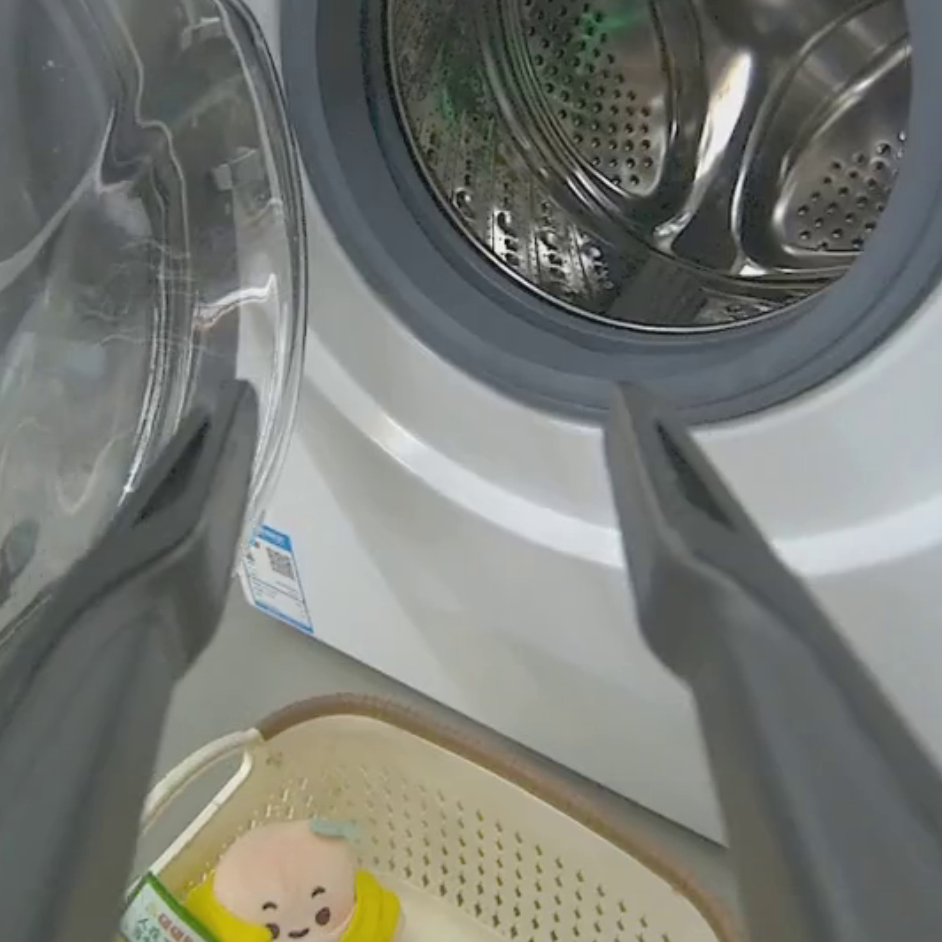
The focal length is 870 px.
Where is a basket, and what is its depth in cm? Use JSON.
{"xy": [548, 911], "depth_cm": 48.9}
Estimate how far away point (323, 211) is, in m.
0.51
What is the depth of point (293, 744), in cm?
51.4
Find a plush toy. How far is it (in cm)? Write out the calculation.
Position in the image: (305, 919)
Opposite edges: (190, 911), (401, 911)
Size in pixels = 401 − 190 = 211 px
Physical size ≈ 11.1 cm
Distance = focal length × physical size ÷ size in pixels = 870 × 11.1 ÷ 211 = 45.8 cm
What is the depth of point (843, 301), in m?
0.35
